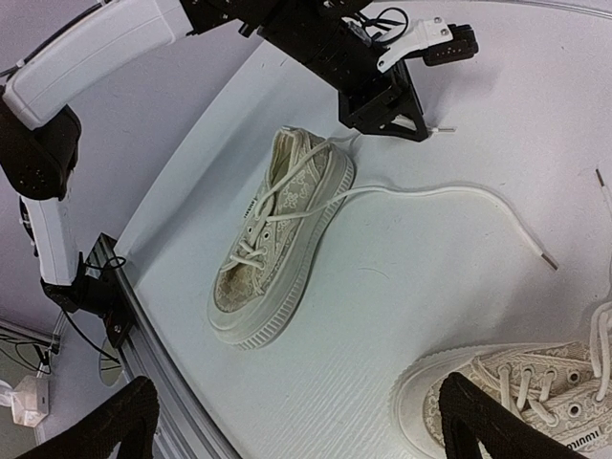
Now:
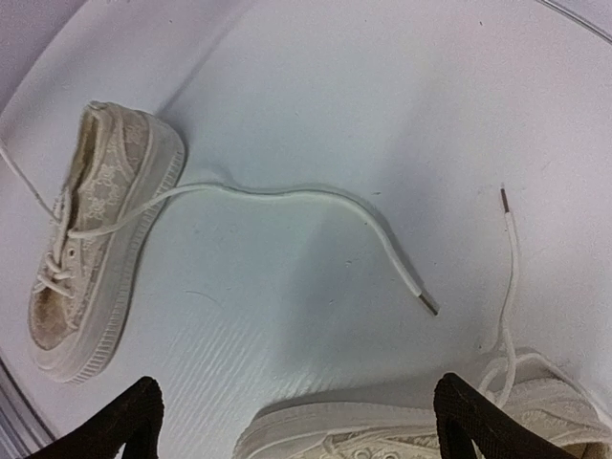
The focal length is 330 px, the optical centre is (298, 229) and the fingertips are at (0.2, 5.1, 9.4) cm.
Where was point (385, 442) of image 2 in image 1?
[523, 355]
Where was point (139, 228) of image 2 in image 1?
[320, 221]
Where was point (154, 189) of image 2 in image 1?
[333, 192]
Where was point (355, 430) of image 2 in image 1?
[497, 349]
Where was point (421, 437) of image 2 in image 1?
[551, 349]
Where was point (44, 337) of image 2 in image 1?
[227, 304]
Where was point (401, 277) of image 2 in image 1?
[527, 242]
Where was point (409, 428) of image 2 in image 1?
[541, 344]
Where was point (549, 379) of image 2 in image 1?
out of view
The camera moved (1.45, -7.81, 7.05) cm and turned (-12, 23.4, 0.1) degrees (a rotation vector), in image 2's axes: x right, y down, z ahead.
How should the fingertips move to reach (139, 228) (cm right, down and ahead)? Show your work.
Same point in image 1: (320, 221)
Lens distortion: large, but it mostly cancels out here
With the camera's turn undone = (320, 221) rotated by (12, -23.4, -0.1) degrees = (179, 147)
Parallax in y = 147 − 228 = -81 px
Pixels from centre = 147 − 229 = -82 px
Depth = (focal length × move down − pixels from centre × move ahead) ÷ parallax = (330 × (-7.81) − (-82) × 7.05) ÷ (-81) = (-2577.3 − (-578.1)) ÷ (-81) = -1999.2 ÷ (-81) = 24.7 cm
Right of the camera ≈ -13.0 cm
Down from the camera ≈ -0.1 cm
Offset = (right, down, depth) − fingertips = (-13.0, -0.1, 24.7) − (0.2, 5.1, 9.4) = (-13.2, -5.2, 15.3) cm
Would closing now pinch that exact spot? no
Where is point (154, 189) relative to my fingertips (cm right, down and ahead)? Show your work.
Same point in image 1: (333, 192)
Lens distortion: small
With the camera's turn undone = (333, 192) rotated by (12, -23.4, -0.1) degrees = (193, 115)
Parallax in y = 115 − 189 = -74 px
Pixels from centre = 115 − 229 = -114 px
Depth = (focal length × move down − pixels from centre × move ahead) ÷ parallax = (330 × (-7.81) − (-114) × 7.05) ÷ (-74) = (-2577.3 − (-803.7)) ÷ (-74) = -1773.6 ÷ (-74) = 24.0 cm
Right of the camera ≈ -11.3 cm
Down from the camera ≈ -3.1 cm
Offset = (right, down, depth) − fingertips = (-11.3, -3.1, 24.0) − (0.2, 5.1, 9.4) = (-11.5, -8.2, 14.6) cm
Would closing now pinch that exact spot? no
